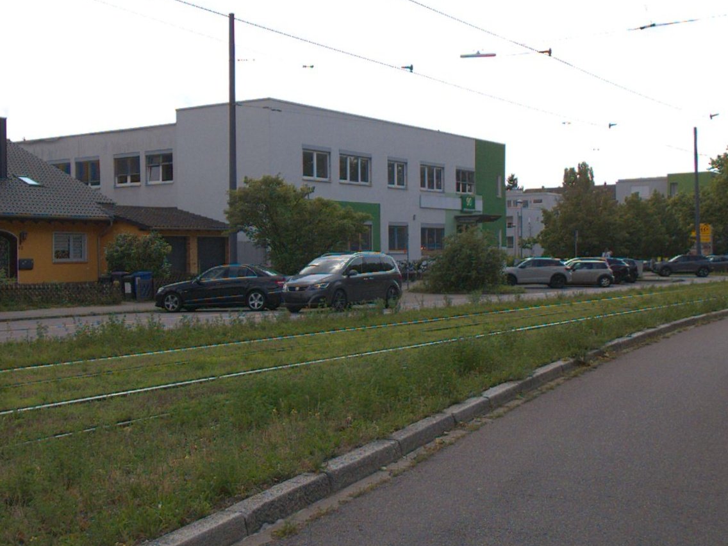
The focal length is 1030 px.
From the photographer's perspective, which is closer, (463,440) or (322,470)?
(322,470)

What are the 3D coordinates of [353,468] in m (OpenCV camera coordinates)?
(-0.07, 1.22, 6.81)

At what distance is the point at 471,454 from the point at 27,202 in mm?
38966

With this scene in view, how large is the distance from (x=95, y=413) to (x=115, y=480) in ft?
11.8

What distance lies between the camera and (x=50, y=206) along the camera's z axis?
4420 centimetres

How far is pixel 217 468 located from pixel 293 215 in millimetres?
32774

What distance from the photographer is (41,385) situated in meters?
12.1

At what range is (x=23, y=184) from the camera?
151ft

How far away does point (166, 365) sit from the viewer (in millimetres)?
13965

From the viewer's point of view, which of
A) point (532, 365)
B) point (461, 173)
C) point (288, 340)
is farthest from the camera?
point (461, 173)

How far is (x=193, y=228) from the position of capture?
46.9m

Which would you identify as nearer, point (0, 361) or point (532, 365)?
point (532, 365)

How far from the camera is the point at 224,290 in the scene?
32.9 m

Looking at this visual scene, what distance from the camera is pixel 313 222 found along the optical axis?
38887mm

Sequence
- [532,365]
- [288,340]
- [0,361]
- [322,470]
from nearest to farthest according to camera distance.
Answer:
1. [322,470]
2. [532,365]
3. [0,361]
4. [288,340]

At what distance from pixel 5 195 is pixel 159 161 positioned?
14486mm

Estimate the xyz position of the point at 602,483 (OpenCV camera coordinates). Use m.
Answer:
(1.56, 1.32, 6.97)

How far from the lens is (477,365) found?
40.3ft

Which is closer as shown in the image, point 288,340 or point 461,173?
point 288,340

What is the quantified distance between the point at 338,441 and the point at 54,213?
38478 millimetres

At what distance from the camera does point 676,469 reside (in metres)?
7.47

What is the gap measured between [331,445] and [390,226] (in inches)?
2224

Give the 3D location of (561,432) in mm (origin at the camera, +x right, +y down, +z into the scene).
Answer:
(1641, 1268, 8809)
